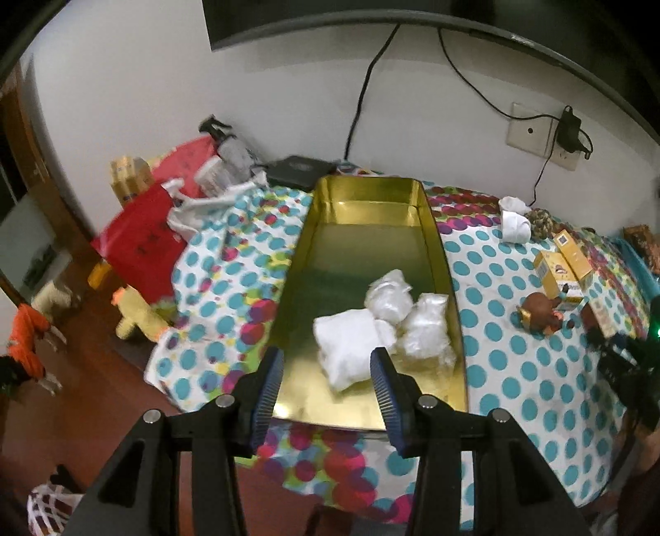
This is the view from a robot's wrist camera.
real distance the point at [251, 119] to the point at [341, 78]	0.219 m
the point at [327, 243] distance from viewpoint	0.334 m
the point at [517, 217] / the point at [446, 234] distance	0.121 m
